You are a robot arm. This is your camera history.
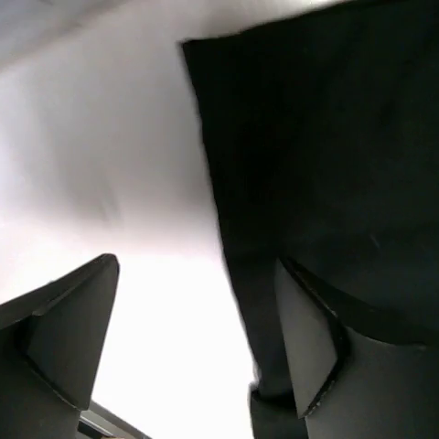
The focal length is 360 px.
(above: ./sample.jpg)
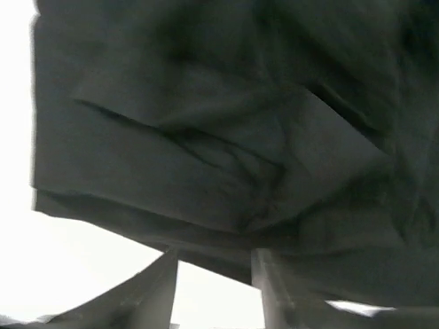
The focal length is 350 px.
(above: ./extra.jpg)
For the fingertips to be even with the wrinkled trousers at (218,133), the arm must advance 13.3 centimeters.
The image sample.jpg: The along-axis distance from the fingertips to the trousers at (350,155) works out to 2.0 centimeters.
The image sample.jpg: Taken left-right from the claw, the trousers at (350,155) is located 5.7 centimeters right.
